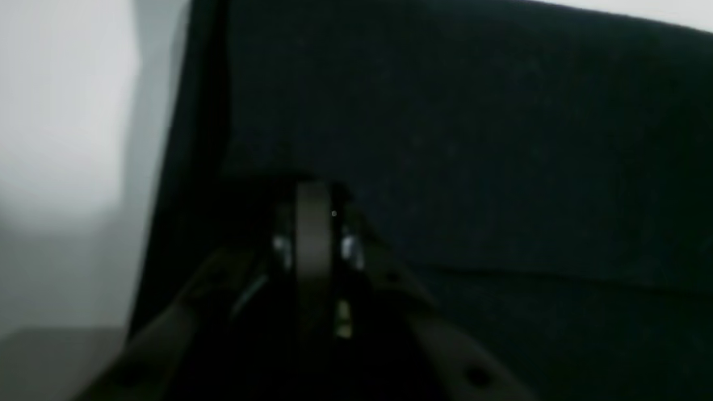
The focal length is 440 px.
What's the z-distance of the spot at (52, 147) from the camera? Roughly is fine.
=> It's roughly 13cm from the lens.
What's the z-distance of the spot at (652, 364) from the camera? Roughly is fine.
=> It's roughly 14cm from the lens.
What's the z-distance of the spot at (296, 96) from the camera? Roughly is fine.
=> It's roughly 13cm from the lens.
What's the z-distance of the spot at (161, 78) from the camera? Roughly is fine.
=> It's roughly 13cm from the lens.
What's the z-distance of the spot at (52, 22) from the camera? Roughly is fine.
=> It's roughly 13cm from the lens.
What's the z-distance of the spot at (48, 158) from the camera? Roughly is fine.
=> It's roughly 13cm from the lens.
